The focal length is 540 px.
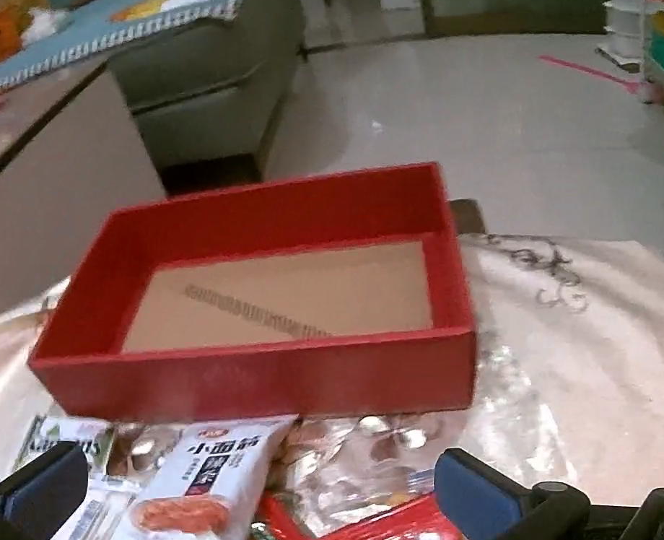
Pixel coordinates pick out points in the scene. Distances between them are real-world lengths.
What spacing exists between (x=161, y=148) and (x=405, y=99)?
26.39 inches

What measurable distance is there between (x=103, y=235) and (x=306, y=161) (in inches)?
30.91

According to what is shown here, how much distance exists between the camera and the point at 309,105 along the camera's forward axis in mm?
1409

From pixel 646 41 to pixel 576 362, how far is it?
3.696 ft

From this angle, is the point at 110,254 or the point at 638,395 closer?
the point at 638,395

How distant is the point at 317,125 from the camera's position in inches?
51.24

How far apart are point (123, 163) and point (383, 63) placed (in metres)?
1.051

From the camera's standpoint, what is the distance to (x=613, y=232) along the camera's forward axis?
830 millimetres

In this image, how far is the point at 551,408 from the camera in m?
0.306

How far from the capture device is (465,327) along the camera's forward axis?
276 millimetres

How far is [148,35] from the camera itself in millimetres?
802

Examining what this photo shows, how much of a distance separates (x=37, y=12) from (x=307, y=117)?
732 mm

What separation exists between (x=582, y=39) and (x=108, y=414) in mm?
1794

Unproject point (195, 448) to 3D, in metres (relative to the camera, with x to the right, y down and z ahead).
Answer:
(-0.078, 0.103, 0.292)

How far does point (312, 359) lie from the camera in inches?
11.47

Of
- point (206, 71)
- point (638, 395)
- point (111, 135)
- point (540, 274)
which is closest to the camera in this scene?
point (638, 395)

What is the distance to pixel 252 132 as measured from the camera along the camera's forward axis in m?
0.963

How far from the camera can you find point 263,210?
0.448 m

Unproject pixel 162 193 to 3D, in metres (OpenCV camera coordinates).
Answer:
(-0.287, -0.134, 0.885)

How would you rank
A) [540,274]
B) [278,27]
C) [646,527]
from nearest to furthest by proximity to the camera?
[646,527] < [540,274] < [278,27]

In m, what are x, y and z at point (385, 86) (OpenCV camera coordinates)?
(0.154, -0.507, 1.428)

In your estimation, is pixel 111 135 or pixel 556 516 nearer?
pixel 556 516
